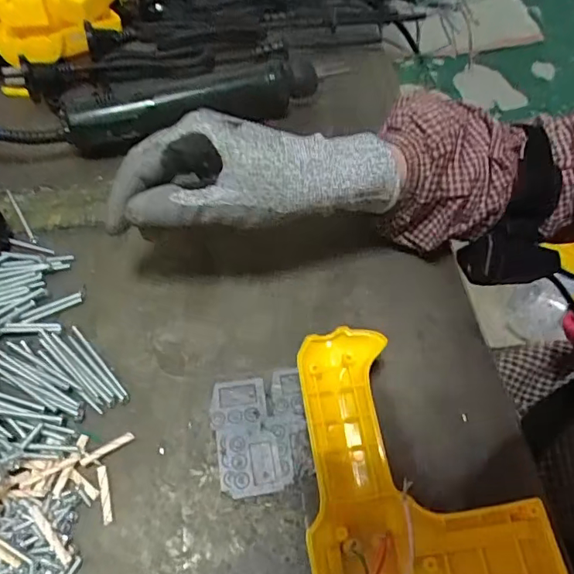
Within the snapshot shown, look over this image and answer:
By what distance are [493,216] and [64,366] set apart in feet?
0.972

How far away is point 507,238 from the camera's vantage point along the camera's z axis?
13.90 inches

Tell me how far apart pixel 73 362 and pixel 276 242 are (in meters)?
0.157

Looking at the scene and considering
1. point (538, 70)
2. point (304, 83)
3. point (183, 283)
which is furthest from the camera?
point (538, 70)

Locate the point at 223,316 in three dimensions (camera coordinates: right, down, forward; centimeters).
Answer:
(-4.3, 2.0, 34.3)

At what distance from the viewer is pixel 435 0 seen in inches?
21.26

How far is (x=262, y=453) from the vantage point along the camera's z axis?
29.2 centimetres

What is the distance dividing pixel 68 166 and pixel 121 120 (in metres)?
0.061

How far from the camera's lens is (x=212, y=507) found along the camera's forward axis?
27.8 cm

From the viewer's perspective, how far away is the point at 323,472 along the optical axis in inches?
10.41

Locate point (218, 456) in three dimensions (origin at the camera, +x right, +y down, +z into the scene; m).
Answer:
(-0.040, 0.098, 0.293)

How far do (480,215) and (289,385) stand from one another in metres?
0.169

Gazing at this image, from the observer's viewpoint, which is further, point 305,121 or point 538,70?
point 538,70

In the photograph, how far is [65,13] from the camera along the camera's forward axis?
0.485 m

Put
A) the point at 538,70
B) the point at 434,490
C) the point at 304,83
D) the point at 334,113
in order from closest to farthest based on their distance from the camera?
the point at 434,490 < the point at 304,83 < the point at 334,113 < the point at 538,70

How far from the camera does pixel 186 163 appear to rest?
11.16 inches

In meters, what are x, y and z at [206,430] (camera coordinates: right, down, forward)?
(-0.048, 0.086, 0.302)

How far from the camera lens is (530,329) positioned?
1.157m

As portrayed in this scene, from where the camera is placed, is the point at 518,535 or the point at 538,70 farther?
the point at 538,70

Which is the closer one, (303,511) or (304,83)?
(303,511)

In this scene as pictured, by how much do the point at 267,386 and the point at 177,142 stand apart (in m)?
0.154

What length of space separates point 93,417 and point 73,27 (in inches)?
14.60

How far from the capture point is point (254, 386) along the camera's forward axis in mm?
316
